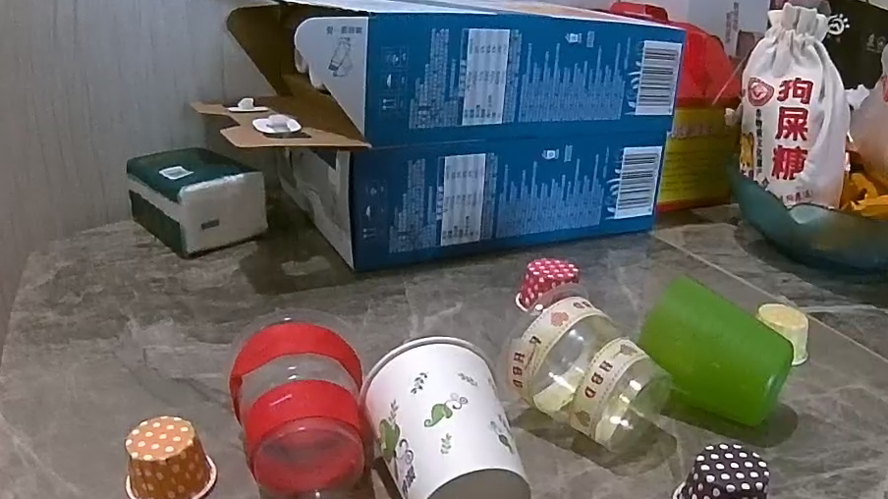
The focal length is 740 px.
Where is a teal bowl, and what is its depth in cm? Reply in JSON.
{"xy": [816, 236], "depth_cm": 61.0}
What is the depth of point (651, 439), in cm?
41.0
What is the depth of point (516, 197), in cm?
61.7
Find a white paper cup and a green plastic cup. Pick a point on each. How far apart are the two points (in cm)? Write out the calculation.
White paper cup: at (429, 400), depth ≈ 32.4 cm
Green plastic cup: at (724, 360), depth ≈ 40.3 cm
Offset across the image ≈ 15.6 cm
Depth offset = 40.3 - 32.4 = 7.9 cm
Total distance = sqrt(offset across the image^2 + depth offset^2) = sqrt(15.6^2 + 7.9^2) = 17.5 cm
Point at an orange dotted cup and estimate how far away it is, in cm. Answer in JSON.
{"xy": [167, 462], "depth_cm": 32.1}
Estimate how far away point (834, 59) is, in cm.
91.3
